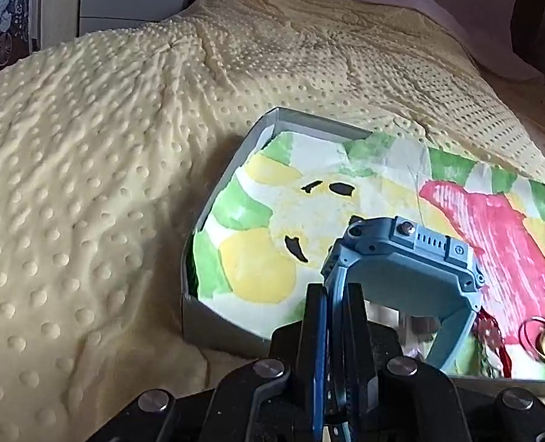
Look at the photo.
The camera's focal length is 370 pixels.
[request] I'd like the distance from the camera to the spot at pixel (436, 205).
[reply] 33 cm
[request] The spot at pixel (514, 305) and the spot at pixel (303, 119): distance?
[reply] 25 cm
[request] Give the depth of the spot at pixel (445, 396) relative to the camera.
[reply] 6 cm
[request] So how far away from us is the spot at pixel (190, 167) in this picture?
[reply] 30 cm
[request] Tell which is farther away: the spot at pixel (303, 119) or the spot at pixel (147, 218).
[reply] the spot at pixel (303, 119)
